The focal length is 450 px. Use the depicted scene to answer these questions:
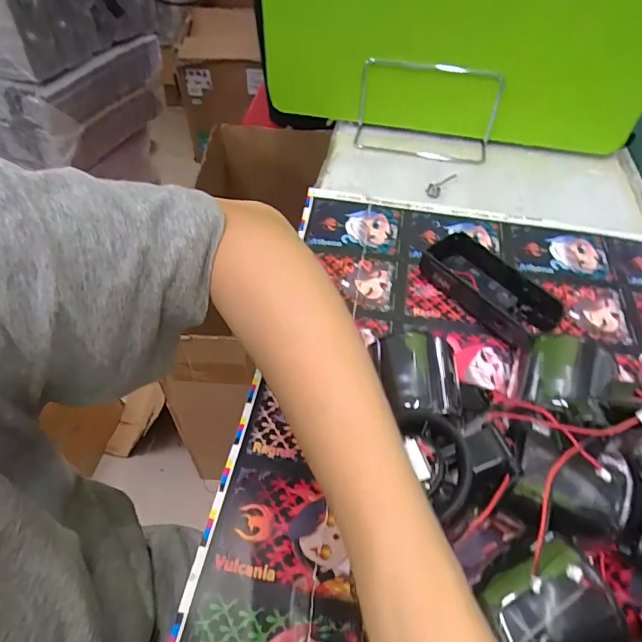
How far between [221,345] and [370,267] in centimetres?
30.5

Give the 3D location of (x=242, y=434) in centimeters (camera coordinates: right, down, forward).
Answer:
(-5.0, 7.2, 28.6)

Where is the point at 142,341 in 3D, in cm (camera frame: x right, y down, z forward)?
(-9.1, 1.0, 22.9)

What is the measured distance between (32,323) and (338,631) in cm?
20.1

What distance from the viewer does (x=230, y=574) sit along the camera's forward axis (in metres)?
0.234

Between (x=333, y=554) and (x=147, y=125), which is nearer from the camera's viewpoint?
(x=333, y=554)

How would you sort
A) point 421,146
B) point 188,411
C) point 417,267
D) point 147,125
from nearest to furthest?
point 417,267 → point 421,146 → point 188,411 → point 147,125

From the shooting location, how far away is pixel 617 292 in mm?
364

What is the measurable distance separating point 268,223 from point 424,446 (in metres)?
0.141

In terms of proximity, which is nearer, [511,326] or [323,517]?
[323,517]

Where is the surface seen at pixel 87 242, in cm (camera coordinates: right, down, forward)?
(-9.8, -3.3, 18.9)

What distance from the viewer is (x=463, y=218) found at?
41.9 centimetres

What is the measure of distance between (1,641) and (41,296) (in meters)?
0.147

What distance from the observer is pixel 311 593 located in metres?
0.230

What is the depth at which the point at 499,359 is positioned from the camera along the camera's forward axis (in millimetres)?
329

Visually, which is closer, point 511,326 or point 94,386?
point 94,386

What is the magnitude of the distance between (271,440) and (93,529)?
0.150 m

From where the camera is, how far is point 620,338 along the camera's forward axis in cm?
33.9

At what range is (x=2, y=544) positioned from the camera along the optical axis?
0.199 metres

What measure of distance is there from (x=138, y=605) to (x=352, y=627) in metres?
0.193

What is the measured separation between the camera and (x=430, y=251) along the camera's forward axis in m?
0.359

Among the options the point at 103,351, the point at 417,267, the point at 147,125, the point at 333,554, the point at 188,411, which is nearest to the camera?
the point at 103,351

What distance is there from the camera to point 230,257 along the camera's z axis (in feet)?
0.733
